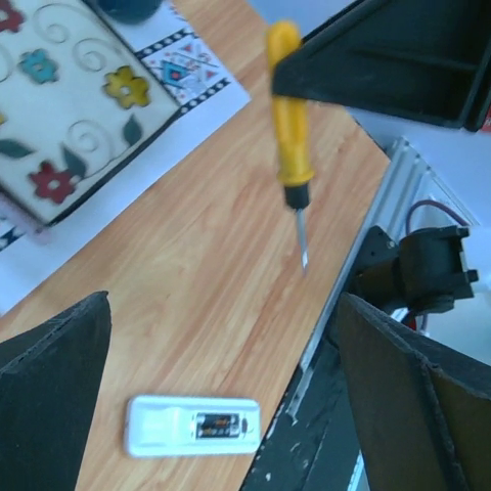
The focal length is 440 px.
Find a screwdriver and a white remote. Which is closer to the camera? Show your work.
Screwdriver: pixel (283, 35), depth ≈ 18.4 cm
White remote: pixel (178, 427), depth ≈ 38.2 cm
Depths: 18.4 < 38.2
Closer to the camera: screwdriver
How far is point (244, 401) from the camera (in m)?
0.43
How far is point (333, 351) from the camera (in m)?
0.53
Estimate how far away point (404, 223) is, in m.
0.67
